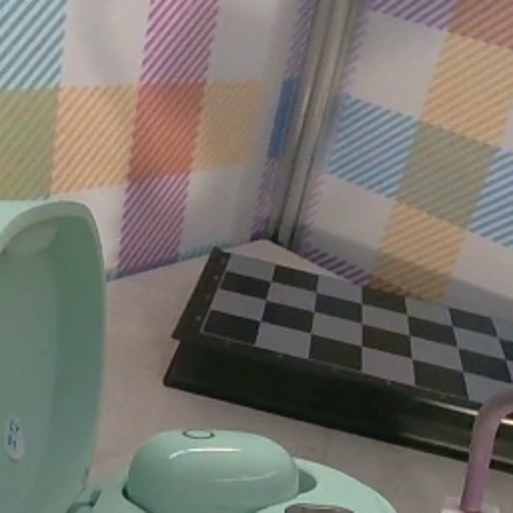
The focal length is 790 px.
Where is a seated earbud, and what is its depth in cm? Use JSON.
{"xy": [205, 471], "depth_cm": 9.0}
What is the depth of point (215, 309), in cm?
60.9
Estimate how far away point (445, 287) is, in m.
0.84
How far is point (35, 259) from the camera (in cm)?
9.0
